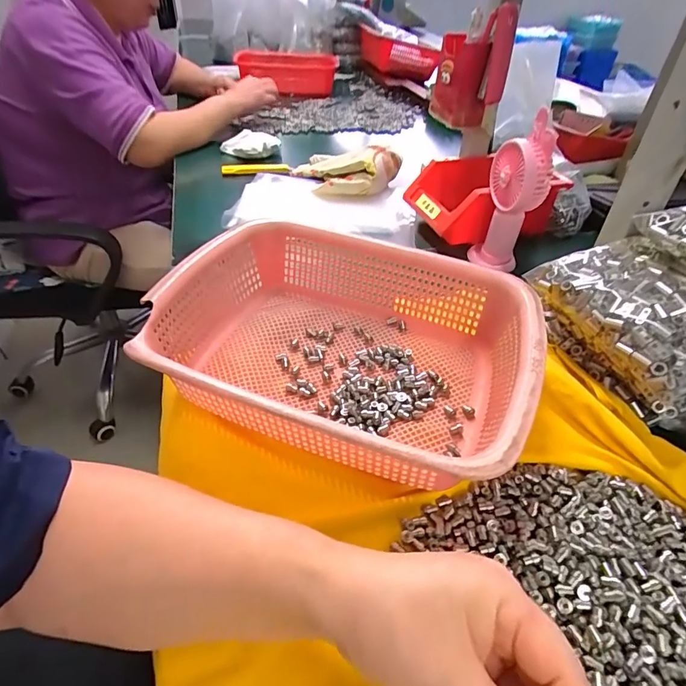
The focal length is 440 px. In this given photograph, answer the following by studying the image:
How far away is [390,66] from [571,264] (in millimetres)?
1247

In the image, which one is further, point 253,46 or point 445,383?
point 253,46

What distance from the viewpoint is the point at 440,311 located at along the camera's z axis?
43.0cm

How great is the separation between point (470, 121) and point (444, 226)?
159 mm

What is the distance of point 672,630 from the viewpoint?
0.791 ft

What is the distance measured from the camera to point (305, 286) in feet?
1.543

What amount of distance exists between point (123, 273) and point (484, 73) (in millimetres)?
814

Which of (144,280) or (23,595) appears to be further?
(144,280)

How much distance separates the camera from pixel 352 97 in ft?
3.982

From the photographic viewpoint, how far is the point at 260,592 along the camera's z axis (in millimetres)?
204

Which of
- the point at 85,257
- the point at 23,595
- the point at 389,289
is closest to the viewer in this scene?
the point at 23,595

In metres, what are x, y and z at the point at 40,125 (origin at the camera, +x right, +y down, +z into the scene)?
(-0.551, -0.396, 0.801)

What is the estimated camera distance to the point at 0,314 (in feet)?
3.316

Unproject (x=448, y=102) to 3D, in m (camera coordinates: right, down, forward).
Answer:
(0.146, -0.333, 0.608)

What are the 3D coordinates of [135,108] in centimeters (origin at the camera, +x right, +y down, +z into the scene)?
(-37.9, -43.0, 80.4)

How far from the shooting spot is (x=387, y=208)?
72.2 centimetres

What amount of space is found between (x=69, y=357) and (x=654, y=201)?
4.876 feet

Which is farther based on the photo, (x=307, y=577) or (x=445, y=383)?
(x=445, y=383)

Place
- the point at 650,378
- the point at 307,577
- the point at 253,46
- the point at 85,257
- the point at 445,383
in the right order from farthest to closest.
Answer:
the point at 253,46, the point at 85,257, the point at 445,383, the point at 650,378, the point at 307,577

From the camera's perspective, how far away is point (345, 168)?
2.149 feet

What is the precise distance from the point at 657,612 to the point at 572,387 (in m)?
0.174

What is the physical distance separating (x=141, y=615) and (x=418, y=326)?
32.1cm

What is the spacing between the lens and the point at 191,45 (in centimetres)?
189.9
